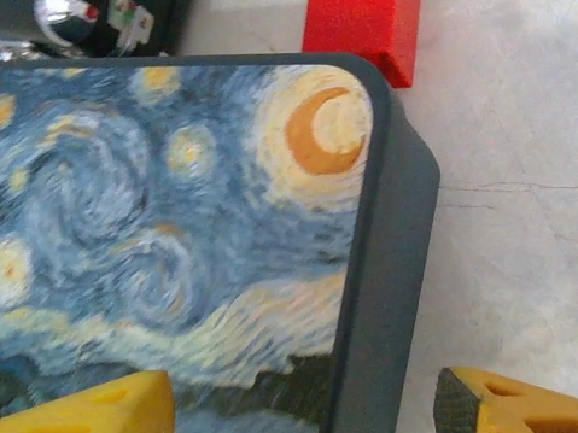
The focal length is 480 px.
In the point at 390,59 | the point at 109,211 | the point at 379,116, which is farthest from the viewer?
the point at 390,59

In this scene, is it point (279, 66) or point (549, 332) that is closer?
point (279, 66)

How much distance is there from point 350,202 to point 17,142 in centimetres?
11.7

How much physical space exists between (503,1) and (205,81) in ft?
0.37

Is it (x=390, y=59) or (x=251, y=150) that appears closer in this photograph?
(x=251, y=150)

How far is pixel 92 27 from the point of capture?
18.4cm

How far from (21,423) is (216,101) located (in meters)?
0.08

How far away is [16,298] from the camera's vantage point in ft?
0.48

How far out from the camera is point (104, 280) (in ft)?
0.42

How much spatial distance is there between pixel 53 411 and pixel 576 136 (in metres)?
0.16

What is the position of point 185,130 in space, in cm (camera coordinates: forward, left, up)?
(12.3, 2.7, 2.2)

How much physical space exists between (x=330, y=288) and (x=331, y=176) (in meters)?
0.02

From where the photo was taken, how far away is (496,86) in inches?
6.34

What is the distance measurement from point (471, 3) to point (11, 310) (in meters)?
0.19

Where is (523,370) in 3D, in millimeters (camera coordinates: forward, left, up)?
(146, -73, -48)

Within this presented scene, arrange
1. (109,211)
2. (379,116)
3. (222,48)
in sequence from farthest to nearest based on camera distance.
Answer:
(222,48) → (109,211) → (379,116)

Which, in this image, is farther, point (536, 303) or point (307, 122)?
point (536, 303)

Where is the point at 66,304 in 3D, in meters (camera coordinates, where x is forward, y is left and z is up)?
(0.135, 0.063, -0.025)

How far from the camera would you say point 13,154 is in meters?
0.15

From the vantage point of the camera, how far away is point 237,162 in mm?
114

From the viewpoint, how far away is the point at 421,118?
171mm

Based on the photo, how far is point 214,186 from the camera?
0.12 metres

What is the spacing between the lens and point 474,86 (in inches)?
6.47
